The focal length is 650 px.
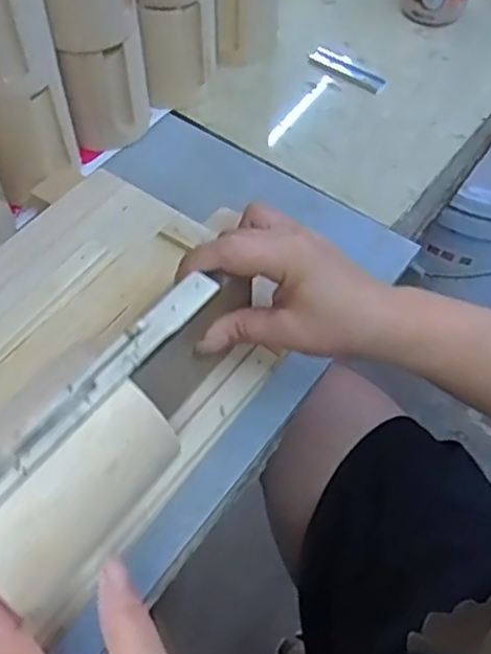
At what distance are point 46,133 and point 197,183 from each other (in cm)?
12.7

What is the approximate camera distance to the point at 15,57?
16.44 inches

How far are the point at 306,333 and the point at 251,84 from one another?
0.336 m

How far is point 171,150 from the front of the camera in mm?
556

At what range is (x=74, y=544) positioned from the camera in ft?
0.948

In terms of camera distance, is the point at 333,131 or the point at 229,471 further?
the point at 333,131

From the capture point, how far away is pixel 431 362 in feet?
1.141

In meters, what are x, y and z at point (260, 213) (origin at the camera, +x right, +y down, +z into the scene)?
(0.009, -0.066, 0.376)

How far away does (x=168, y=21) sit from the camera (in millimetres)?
509

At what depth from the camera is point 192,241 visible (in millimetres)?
457

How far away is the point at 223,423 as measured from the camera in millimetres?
379

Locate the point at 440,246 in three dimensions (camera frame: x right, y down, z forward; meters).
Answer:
(0.319, -0.132, 1.059)

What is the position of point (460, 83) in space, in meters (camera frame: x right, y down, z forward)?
(0.201, -0.228, 0.595)

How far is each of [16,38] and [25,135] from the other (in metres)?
0.074

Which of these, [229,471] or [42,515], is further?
[229,471]

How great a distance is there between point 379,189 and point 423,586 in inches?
11.86

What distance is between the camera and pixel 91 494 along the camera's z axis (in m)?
0.293

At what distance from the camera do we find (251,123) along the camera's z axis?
567mm

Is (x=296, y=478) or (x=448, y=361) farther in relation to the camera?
(x=296, y=478)

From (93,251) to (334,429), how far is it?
247mm

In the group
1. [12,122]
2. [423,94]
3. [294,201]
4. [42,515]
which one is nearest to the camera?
[42,515]

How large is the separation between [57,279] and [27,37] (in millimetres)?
162

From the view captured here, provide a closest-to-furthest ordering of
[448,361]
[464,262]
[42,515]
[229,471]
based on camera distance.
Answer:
[42,515], [448,361], [229,471], [464,262]
